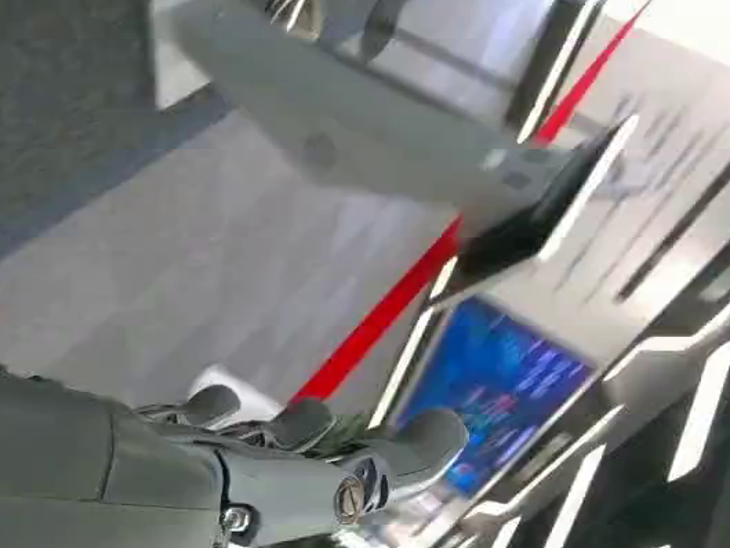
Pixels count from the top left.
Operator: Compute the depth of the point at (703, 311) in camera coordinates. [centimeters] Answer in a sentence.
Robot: The camera sees the point at (703, 311) at a depth of 591.8 cm.
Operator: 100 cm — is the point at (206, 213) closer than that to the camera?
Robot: No.
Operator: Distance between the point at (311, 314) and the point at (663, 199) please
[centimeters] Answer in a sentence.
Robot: The Euclidean distance from the point at (311, 314) to the point at (663, 199) measures 350.7 cm.
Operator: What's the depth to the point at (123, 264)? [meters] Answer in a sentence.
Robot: The depth of the point at (123, 264) is 1.798 m.
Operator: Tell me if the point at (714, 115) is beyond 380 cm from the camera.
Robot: Yes.
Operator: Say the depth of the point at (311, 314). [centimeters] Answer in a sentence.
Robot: Measured from the camera, the point at (311, 314) is 399.2 cm away.
